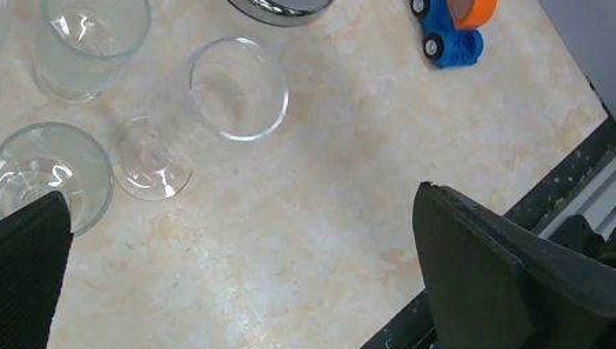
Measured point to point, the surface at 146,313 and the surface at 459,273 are 36.1 cm apart.
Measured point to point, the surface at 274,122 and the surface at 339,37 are 28.7 cm apart.
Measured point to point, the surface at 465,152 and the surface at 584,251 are 16.3 cm apart.
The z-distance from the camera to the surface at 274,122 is 32.1 cm.
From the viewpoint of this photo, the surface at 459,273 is 12.4 cm away.
